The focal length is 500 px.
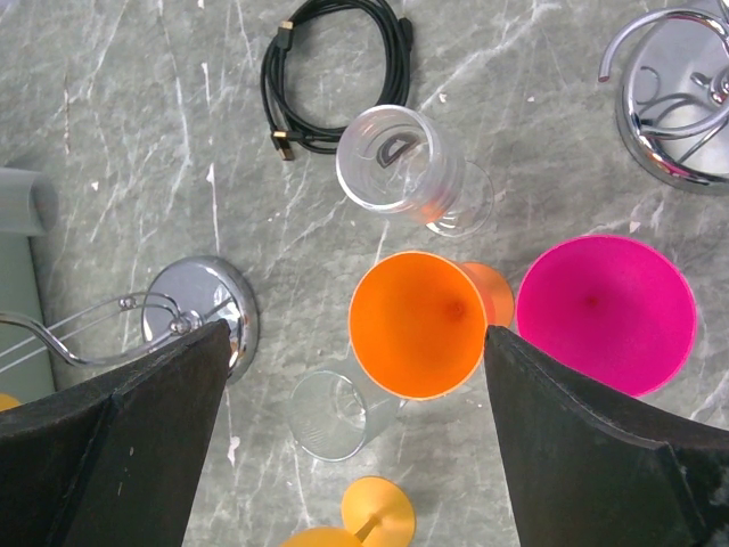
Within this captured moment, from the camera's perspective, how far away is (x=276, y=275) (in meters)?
0.51

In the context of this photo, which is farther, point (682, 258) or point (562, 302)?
point (682, 258)

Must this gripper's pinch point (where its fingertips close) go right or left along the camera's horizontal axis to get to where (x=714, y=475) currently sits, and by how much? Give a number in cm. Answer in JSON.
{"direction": "right", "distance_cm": 3.8}

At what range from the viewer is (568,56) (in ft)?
1.32

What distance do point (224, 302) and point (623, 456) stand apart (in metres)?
0.48

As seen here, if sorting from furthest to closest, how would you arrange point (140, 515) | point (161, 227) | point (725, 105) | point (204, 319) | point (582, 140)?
1. point (161, 227)
2. point (204, 319)
3. point (582, 140)
4. point (725, 105)
5. point (140, 515)

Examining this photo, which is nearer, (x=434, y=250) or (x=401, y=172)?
(x=401, y=172)

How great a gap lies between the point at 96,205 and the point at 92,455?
615 millimetres

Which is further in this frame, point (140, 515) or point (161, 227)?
point (161, 227)

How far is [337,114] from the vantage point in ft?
1.58

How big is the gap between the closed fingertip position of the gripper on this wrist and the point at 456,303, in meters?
0.25

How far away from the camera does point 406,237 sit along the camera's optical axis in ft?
1.50

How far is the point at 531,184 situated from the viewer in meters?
0.41

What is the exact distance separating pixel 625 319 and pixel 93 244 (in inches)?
23.32

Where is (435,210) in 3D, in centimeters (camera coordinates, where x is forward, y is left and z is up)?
(30.0, -4.3, 3.8)

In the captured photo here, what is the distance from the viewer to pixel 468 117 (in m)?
0.43

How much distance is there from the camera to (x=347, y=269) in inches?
18.91

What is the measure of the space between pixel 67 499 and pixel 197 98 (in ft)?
1.79

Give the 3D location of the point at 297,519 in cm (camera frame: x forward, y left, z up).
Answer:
(50.4, 6.8, -25.0)

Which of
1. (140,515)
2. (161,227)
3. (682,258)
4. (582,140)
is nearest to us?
(140,515)

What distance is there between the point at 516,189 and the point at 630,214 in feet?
0.30

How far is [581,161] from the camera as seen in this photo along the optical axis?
399mm

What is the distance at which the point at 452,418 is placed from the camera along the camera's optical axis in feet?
1.45

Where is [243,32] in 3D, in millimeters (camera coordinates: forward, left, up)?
(524, 129, 256)

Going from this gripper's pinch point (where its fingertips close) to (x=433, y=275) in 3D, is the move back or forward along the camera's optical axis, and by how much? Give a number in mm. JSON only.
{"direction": "forward", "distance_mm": 169}

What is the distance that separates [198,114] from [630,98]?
42.8cm

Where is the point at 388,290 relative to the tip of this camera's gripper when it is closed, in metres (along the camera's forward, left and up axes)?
(0.163, -0.019, 0.008)
